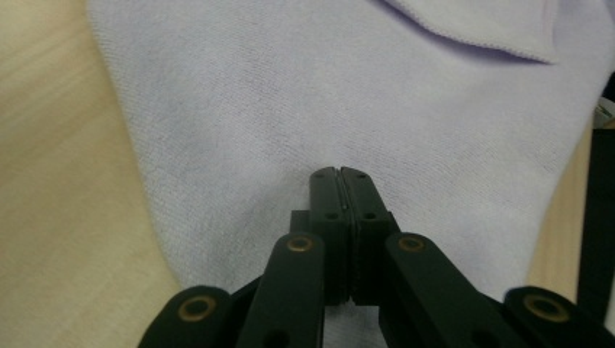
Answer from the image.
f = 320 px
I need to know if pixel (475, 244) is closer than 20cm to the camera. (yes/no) yes
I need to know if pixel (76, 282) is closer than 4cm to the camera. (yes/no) no
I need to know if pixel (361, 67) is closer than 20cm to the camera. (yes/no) yes
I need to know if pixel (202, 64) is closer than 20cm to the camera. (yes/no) yes
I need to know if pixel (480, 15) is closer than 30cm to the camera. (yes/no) yes
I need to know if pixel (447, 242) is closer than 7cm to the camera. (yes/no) no
